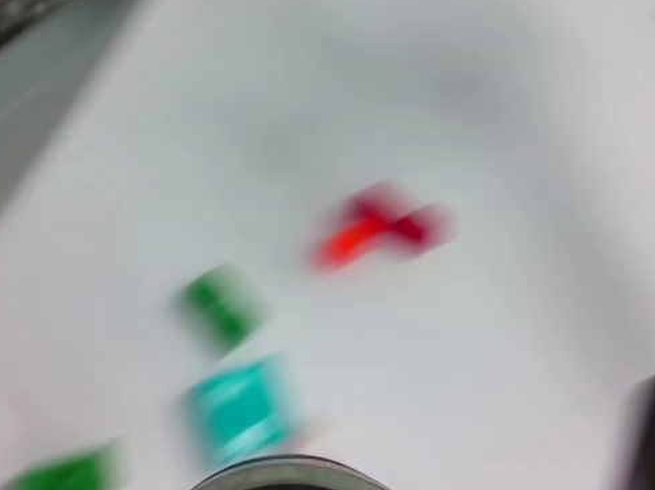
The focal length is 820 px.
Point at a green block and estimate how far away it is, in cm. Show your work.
Location: (215, 297)
Endpoints: (200, 278), (248, 337)
Apparent size = sqrt((248 - 200)^2 + (337 - 278)^2) = 76 px
True size: about 3.2 cm
Depth = focal length * true size / apparent size = 820 * 3.2 / 76 = 34.5 cm
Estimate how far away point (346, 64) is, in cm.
45.7
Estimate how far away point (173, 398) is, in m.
0.32
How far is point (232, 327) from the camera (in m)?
0.34
